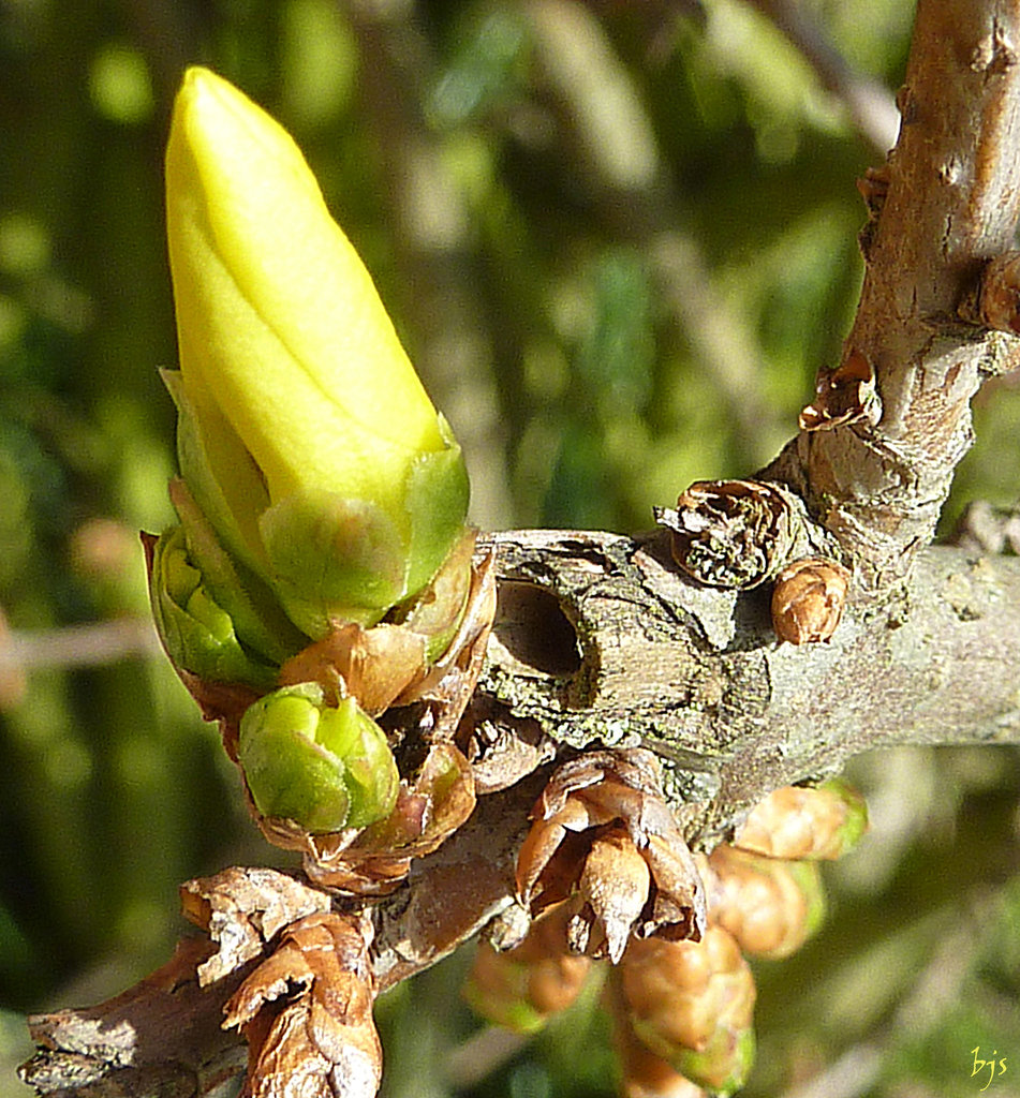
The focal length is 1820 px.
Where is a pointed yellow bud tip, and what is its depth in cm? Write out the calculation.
Pixel: (293, 375)
Opposite edges: (192, 69), (377, 618)
Size in the image = √((377 − 192)² + (618 − 69)²) = 579 px
True size ≈ 1.4 cm
Depth = focal length × true size ÷ size in the image = 1820 × 1.4 ÷ 579 = 4.4 cm
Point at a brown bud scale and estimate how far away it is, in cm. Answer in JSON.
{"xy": [809, 601], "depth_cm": 5.1}
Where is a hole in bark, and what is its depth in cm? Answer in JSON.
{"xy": [536, 631], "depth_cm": 5.3}
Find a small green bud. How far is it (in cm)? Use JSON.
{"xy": [197, 621], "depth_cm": 4.7}
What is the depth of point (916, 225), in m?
0.047
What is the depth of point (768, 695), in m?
0.053
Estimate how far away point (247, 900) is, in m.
0.051
